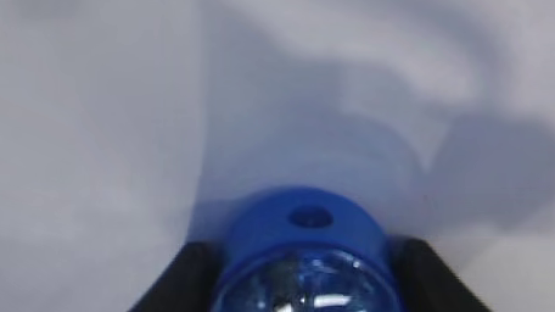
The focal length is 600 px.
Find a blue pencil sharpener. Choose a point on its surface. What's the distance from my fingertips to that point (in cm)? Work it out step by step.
Where the fingertips would meet: pixel (301, 258), depth: about 12.1 cm
Blue pencil sharpener: pixel (306, 307), depth: about 10.0 cm
Forward = object depth - fingertip depth = 10.0 - 12.1 = -2.1 cm
Right of the fingertips: about 0.1 cm
Down from the fingertips: about 0.4 cm
Straight-line distance = sqrt(forward^2 + right^2 + down^2) = sqrt((-2.1)^2 + 0.1^2 + 0.4^2) = 2.1 cm
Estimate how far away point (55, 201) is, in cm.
11.5
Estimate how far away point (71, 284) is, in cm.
12.3
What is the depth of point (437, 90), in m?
0.106
